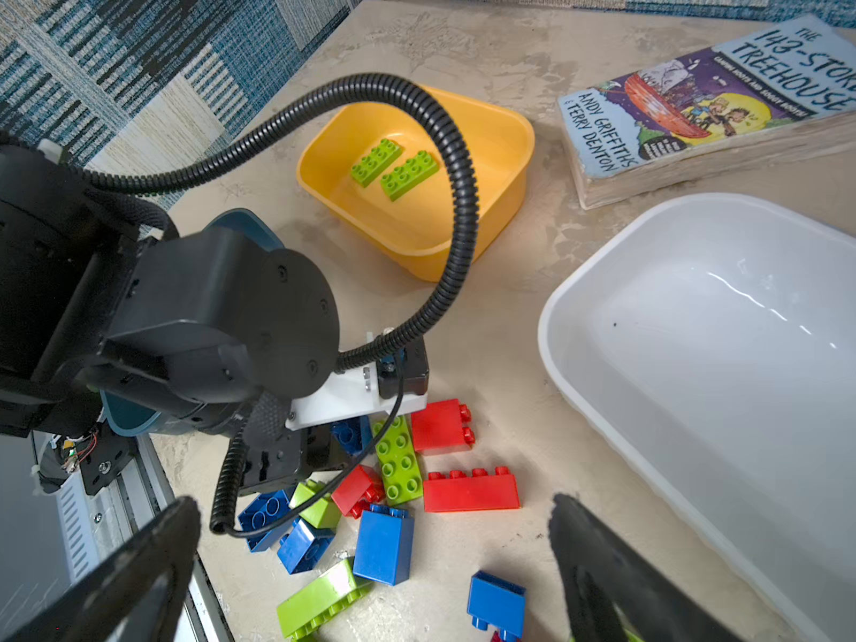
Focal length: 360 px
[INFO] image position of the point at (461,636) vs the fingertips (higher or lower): lower
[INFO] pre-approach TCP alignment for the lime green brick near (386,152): right 0 inches, up 2 inches
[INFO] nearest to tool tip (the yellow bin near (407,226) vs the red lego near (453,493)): the red lego
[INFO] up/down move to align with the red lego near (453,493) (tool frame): down 5 inches
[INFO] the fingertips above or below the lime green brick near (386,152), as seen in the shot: below
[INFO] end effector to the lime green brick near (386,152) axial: 17 inches
